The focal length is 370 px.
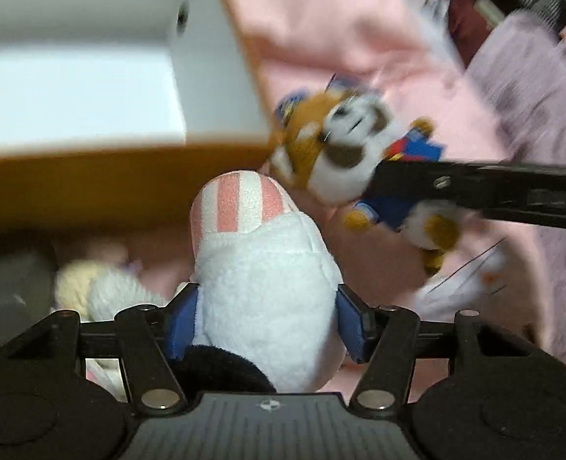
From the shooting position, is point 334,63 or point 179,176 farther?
point 334,63

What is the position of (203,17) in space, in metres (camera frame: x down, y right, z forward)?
(-0.167, -0.063, 0.251)

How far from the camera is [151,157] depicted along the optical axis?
6.51 inches

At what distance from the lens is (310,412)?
6.0cm

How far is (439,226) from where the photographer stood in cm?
17.9

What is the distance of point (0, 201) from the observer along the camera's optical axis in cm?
14.8

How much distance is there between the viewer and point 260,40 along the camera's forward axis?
0.276 metres

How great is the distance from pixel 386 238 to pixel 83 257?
206 millimetres

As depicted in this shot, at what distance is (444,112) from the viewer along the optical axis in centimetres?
26.9

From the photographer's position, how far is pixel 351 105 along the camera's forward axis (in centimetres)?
19.6

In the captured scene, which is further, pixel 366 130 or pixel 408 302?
pixel 408 302

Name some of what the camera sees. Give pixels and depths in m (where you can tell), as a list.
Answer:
- white plush (263,270): 0.136 m
- cream plush (95,284)
- lilac fuzzy blanket (538,97): 0.397 m
- open orange box (21,181): 0.141 m

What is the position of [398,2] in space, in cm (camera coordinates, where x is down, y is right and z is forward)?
(-20.5, 10.9, 27.7)

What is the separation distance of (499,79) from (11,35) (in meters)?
0.594

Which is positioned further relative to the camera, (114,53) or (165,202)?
(114,53)

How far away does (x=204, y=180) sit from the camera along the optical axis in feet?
0.680

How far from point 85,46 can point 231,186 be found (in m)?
0.233

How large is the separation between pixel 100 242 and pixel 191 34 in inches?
7.26
